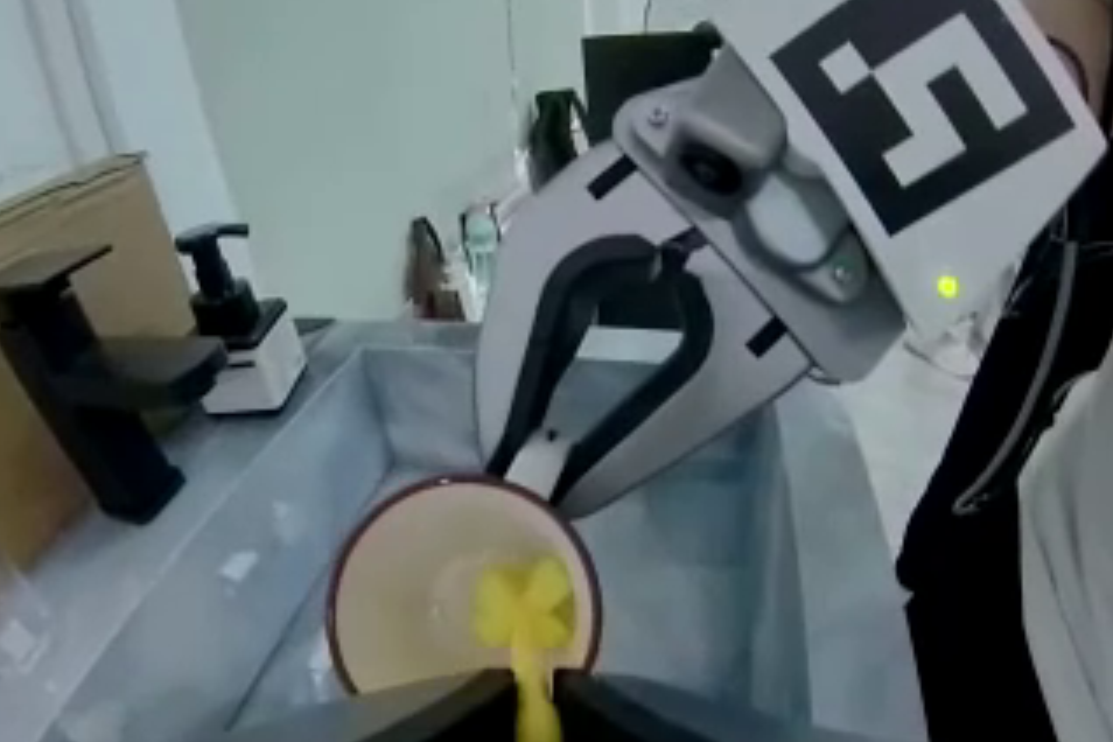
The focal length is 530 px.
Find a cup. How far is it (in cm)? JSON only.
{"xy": [407, 575], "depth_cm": 14.8}
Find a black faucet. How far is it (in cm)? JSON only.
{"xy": [85, 390], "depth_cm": 23.0}
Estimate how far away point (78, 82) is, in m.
0.29
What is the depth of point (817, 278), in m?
0.13
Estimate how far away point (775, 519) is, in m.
0.30
